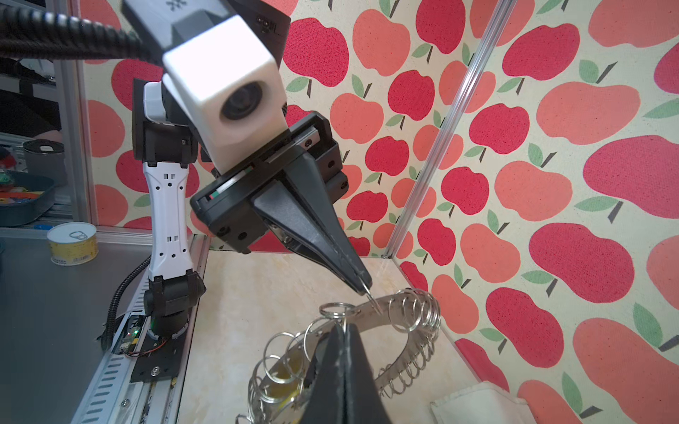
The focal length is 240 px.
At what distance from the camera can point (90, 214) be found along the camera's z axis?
0.636 metres

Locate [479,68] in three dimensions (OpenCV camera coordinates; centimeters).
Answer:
(46.3, -42.6, 80.7)

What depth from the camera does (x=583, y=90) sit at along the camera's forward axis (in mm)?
576

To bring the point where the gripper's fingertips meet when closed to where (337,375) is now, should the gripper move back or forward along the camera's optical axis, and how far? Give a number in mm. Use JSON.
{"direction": "back", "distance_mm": 27}

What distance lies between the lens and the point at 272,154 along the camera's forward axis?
0.524ft

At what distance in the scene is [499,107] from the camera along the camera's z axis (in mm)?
747

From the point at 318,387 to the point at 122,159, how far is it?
0.808 meters

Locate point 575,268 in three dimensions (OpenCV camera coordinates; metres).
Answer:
(0.533, 0.143, 0.545)

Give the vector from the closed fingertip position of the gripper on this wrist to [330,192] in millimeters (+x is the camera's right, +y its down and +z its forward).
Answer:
(-9, -58, 102)

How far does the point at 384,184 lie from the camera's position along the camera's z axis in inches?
36.41

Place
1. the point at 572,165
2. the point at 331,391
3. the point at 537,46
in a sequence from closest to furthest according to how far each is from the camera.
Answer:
the point at 331,391 → the point at 572,165 → the point at 537,46

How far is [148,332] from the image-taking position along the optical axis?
1.536 feet

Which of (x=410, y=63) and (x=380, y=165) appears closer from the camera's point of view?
(x=410, y=63)

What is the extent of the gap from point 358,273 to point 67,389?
56.3 cm

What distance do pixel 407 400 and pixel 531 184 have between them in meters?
0.602

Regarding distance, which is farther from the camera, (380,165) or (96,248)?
(380,165)

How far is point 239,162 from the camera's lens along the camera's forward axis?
15.2cm

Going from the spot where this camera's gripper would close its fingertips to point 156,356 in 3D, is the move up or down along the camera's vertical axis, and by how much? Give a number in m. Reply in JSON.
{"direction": "down", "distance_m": 0.221}

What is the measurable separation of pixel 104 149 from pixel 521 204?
1.105 metres

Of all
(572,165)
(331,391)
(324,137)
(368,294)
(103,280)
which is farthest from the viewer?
(572,165)

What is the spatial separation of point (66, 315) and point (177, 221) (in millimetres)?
292

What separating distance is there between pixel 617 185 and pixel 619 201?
33 mm

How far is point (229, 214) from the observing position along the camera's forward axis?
0.138 metres

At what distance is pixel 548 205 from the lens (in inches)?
23.78

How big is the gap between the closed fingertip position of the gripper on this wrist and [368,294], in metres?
0.041

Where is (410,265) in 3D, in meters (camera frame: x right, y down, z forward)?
(0.278, 0.247, 0.989)

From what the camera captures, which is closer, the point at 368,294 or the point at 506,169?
the point at 368,294
